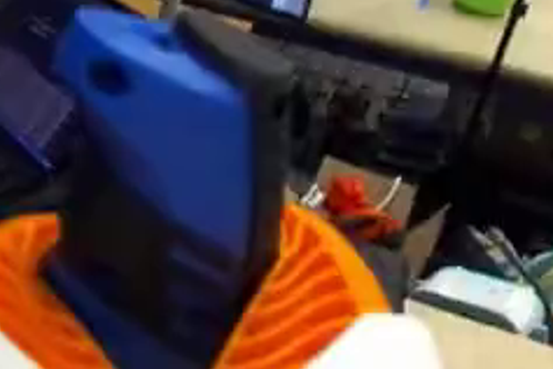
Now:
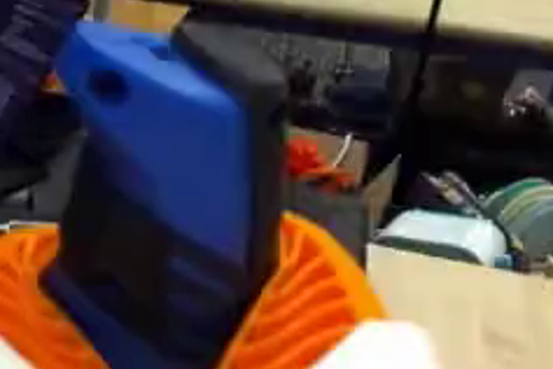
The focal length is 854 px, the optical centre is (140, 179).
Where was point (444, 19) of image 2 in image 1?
[508, 64]
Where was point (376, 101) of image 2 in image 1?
[430, 132]
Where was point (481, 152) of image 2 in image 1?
[531, 200]
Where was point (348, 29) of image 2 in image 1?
[409, 61]
